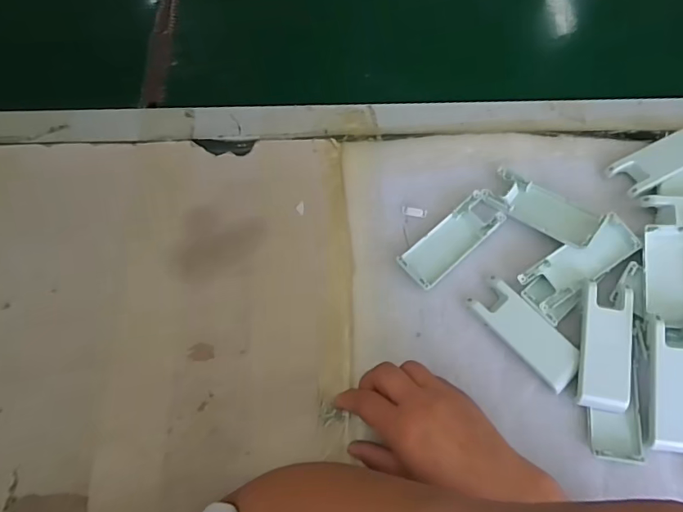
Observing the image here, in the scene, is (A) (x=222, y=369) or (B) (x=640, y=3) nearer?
(A) (x=222, y=369)

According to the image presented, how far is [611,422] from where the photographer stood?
0.349 metres

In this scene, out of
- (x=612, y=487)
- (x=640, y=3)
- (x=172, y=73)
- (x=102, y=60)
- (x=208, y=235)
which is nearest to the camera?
(x=612, y=487)

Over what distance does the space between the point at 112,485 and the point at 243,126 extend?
0.339 metres

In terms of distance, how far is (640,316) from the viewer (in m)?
0.373

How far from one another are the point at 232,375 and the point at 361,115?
28.4cm

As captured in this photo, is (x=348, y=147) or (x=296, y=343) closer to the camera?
(x=296, y=343)

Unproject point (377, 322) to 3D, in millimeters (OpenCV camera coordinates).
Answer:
(32, 58, 395)

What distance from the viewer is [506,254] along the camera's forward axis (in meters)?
0.403

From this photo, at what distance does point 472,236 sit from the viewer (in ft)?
1.345

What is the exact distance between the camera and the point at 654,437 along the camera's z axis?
33.8 cm

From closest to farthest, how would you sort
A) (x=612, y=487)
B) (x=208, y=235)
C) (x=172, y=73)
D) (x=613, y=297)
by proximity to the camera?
(x=612, y=487) → (x=613, y=297) → (x=208, y=235) → (x=172, y=73)

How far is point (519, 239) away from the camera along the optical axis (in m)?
0.405

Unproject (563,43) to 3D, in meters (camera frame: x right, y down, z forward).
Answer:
(0.617, -0.590, 1.244)

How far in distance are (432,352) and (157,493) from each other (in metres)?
0.244

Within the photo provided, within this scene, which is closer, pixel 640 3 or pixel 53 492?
pixel 53 492

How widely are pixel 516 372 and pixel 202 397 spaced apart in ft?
0.853

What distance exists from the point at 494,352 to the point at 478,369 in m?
0.020

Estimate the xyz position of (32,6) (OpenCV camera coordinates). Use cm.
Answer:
(-44.2, -35.7, 66.8)

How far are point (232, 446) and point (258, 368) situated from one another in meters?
0.063

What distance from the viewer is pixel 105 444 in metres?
0.366

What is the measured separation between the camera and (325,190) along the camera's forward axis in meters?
0.439

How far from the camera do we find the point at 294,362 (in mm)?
386
